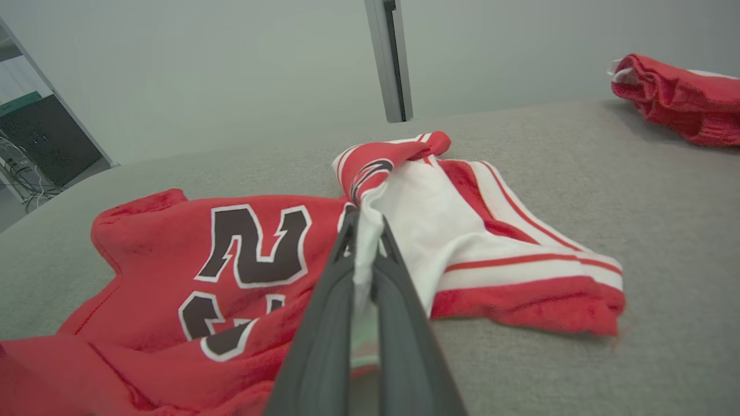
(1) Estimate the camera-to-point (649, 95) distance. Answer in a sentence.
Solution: In camera coordinates, point (649, 95) has a depth of 8.9 inches.
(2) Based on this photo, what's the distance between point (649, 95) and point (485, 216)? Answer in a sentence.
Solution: The segment joining point (649, 95) and point (485, 216) has a length of 7.7 inches.
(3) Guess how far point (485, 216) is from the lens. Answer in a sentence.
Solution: Point (485, 216) lies at roughly 7.0 inches from the camera.
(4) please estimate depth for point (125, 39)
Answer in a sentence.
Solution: The camera sees point (125, 39) at a depth of 26.2 inches.
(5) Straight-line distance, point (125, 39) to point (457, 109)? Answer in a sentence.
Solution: The distance separating point (125, 39) and point (457, 109) is roughly 32.0 inches.
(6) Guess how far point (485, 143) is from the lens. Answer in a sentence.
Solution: The estimated depth of point (485, 143) from the camera is 11.0 inches.
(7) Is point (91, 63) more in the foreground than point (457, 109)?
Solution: no
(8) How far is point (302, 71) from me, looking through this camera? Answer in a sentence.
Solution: Seen from the camera, point (302, 71) lies at a depth of 25.1 inches.
